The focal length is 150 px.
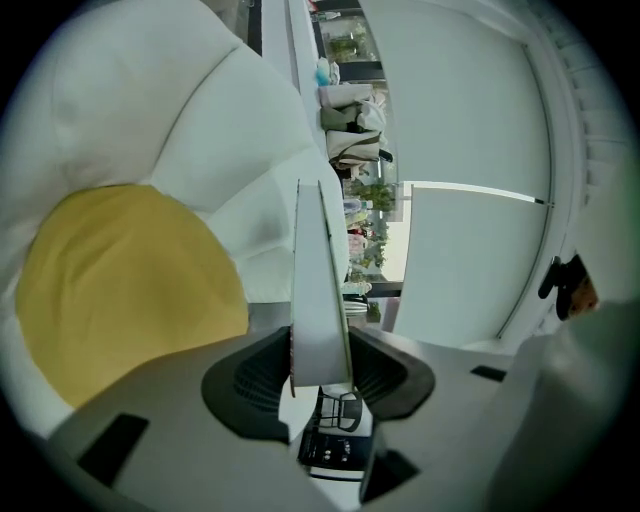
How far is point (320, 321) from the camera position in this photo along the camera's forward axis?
0.102 m

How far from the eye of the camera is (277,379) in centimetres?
8.3

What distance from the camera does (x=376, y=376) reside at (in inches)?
2.59

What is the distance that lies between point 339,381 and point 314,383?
0.053 ft

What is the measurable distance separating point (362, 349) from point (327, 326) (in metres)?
0.030

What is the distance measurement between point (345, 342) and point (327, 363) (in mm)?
19

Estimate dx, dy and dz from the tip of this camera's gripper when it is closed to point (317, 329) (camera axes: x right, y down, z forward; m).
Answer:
(-0.011, 0.000, -0.010)

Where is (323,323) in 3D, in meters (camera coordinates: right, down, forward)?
(0.002, 0.050, 0.102)

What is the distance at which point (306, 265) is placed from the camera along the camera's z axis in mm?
124

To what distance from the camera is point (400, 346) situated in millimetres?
64

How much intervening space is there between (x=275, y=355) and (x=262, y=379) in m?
0.016

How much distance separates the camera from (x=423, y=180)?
2.816 feet

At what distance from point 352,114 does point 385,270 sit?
1151 mm

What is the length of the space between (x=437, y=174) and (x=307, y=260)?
1199 millimetres

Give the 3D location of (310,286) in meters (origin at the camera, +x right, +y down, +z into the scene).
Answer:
(-0.008, 0.025, 0.115)

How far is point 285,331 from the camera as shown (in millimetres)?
94

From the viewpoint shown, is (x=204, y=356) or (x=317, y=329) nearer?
(x=204, y=356)

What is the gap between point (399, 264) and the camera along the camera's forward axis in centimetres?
121.2

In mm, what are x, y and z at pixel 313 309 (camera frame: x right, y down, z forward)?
(-6, 41, 106)

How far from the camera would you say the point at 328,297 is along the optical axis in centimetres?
11.1

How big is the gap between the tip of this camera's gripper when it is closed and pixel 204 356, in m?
0.085
